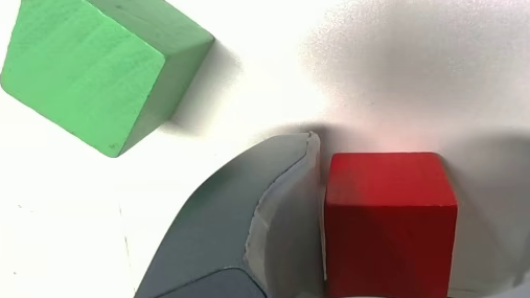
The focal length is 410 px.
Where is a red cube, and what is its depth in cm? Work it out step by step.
Pixel: (390, 227)
Edge pixels: (324, 227), (455, 227)
Size in pixels = 455 - 324 = 131 px
Physical size ≈ 3.9 cm
Depth = focal length · physical size / size in pixels = 410 · 3.9 / 131 = 12.2 cm
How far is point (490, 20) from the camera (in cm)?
13.3
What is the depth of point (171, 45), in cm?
11.9
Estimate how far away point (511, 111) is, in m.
0.146
